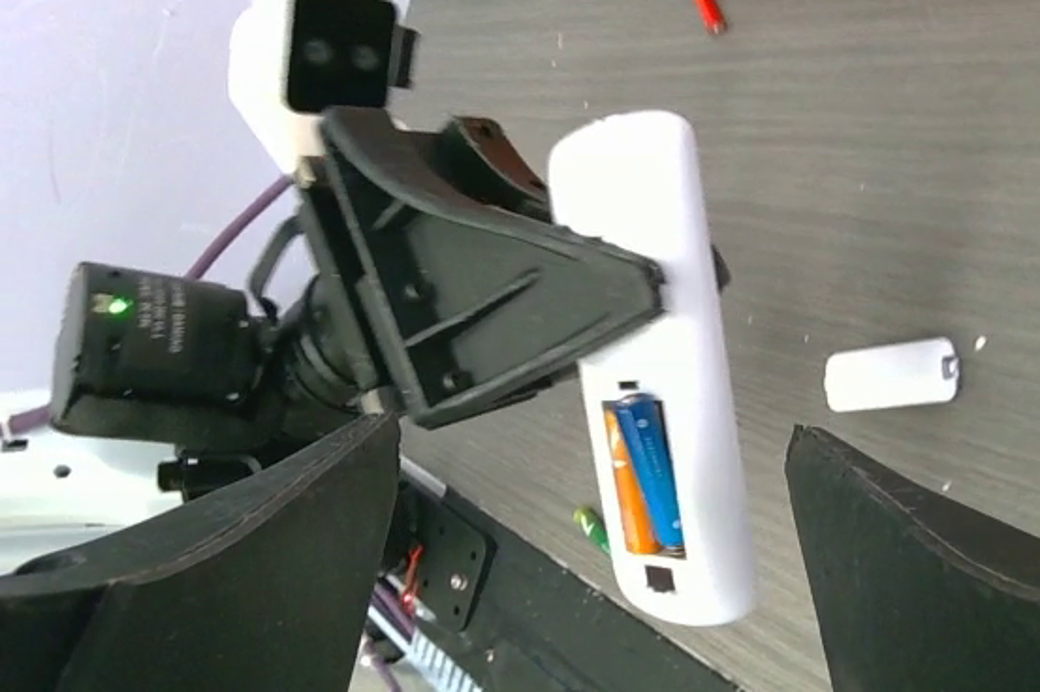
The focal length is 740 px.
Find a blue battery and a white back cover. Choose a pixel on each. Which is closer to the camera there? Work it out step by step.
Blue battery: pixel (644, 472), depth ≈ 19.5 cm
White back cover: pixel (894, 375), depth ≈ 32.4 cm
Depths: 19.5 < 32.4
Closer to the camera: blue battery
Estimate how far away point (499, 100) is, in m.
0.565
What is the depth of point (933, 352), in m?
0.312
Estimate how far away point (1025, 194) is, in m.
0.304
